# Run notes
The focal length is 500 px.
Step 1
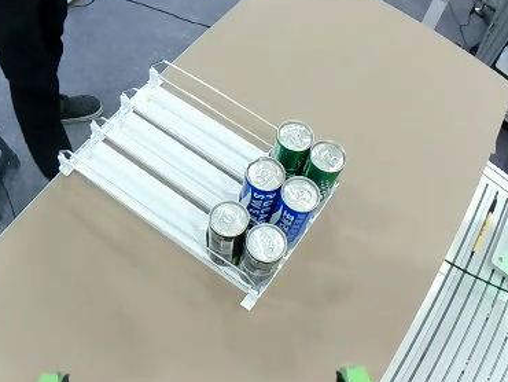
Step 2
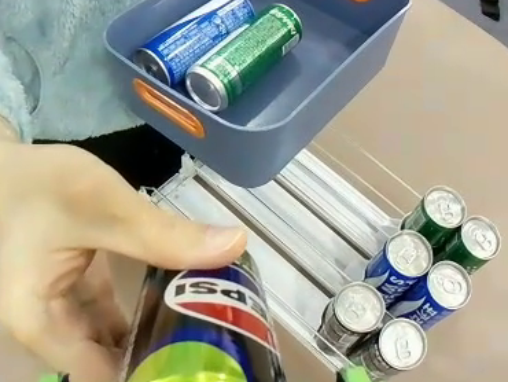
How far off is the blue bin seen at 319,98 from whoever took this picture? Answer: 40.8 cm.
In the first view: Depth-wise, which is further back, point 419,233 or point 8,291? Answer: Point 419,233.
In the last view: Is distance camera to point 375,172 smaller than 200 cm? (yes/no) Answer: Yes.
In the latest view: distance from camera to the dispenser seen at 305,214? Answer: 65.6 cm.
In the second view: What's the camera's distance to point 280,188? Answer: 67.2 cm.
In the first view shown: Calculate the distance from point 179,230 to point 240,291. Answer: 13.2 cm.
